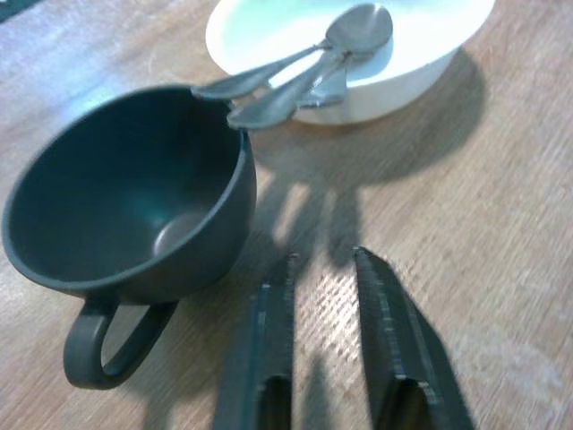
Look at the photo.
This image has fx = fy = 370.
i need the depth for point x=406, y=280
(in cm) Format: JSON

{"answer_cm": 16.1}

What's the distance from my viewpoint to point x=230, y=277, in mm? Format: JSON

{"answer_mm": 181}

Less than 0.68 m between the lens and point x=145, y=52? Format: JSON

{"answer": true}

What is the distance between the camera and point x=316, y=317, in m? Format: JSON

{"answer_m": 0.163}

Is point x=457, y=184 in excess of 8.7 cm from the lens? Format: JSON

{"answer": true}

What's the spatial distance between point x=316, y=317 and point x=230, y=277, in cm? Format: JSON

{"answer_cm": 4.7}

